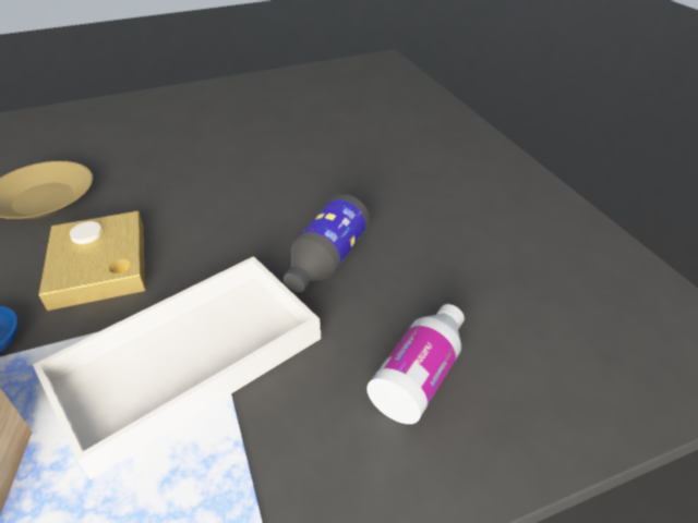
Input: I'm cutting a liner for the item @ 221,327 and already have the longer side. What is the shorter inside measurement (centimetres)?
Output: 13.1 cm
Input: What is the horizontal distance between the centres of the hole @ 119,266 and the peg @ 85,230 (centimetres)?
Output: 9.6 cm
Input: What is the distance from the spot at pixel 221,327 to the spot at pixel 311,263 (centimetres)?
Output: 13.4 cm
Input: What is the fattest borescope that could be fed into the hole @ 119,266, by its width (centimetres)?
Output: 2.7 cm
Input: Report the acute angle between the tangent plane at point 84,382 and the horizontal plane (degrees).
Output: 0°
